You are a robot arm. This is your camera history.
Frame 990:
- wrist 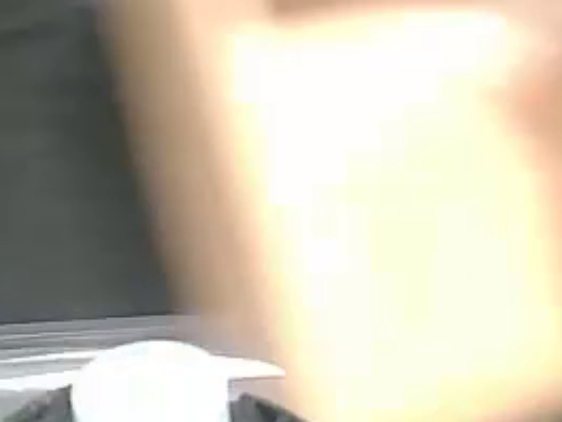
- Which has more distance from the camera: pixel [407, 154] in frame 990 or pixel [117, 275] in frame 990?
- Pixel [407, 154] in frame 990
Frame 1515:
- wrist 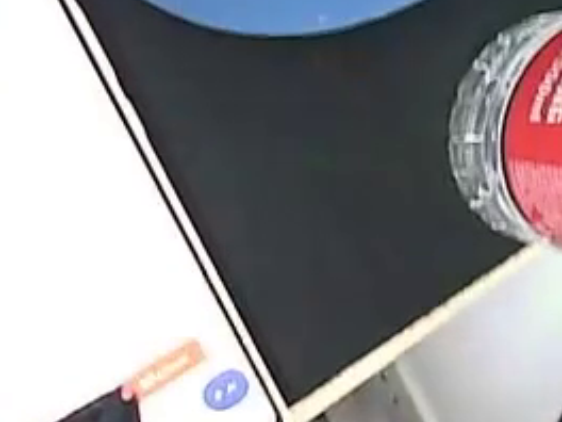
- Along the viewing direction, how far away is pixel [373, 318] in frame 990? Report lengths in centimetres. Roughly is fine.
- About 30 cm
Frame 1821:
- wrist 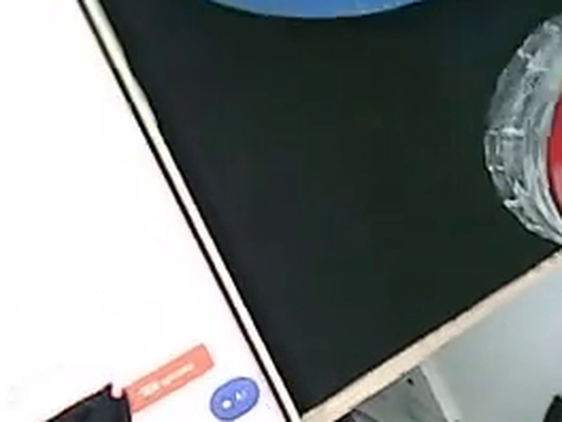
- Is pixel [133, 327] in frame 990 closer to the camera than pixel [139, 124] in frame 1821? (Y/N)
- N
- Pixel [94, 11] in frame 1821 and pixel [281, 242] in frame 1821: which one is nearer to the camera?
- Pixel [94, 11] in frame 1821
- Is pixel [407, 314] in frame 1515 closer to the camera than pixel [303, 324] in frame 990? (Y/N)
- N
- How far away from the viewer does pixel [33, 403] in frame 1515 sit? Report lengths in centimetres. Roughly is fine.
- About 24 cm
